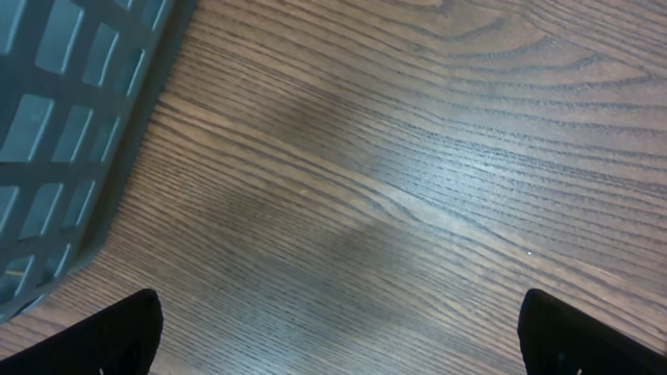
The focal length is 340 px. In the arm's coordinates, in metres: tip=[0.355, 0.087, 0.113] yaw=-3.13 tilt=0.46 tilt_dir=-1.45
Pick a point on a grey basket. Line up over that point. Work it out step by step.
Grey basket: at (89, 50)
Where the gripper would land: (344, 241)
Gap right in the picture: about -0.103 m
Gap up in the picture: about 0.090 m
Picture right, in the arm's axes = (cos(yaw), sin(yaw)) = (cos(-3.13), sin(-3.13)) = (-1.000, -0.012)
Picture up, in the arm's axes = (-sin(yaw), cos(yaw)) = (0.012, -1.000)
Move = gap right * picture right + gap up * picture up = -0.103 * (-1.000, -0.012) + 0.090 * (0.012, -1.000) = (0.104, -0.089) m
Target = tip + move = (0.355, 0.087) + (0.104, -0.089) = (0.459, -0.002) m
Distance to move = sqrt(0.104^2 + (-0.089)^2) = 0.137 m
Lined up before moving (within 0.02 m)? 0.137 >= 0.02, so no
